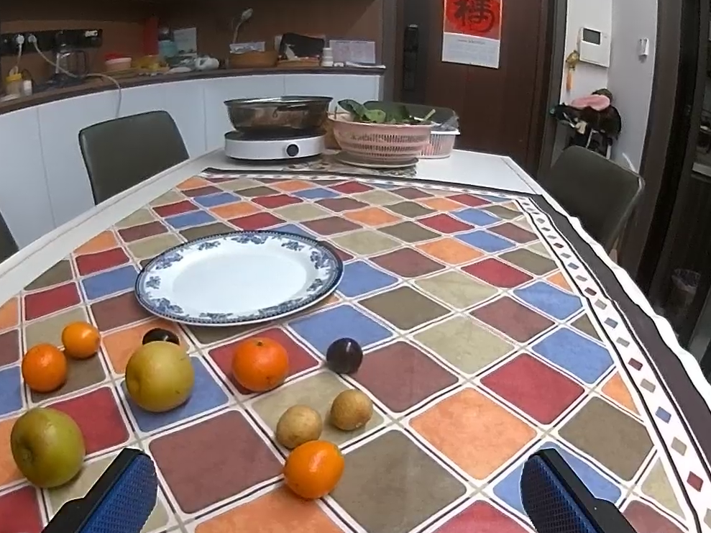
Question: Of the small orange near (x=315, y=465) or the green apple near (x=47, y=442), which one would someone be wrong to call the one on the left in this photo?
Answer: the small orange

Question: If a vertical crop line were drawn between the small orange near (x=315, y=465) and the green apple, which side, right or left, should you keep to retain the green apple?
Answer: left

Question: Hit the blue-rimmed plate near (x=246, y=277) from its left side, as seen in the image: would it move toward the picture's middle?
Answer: yes

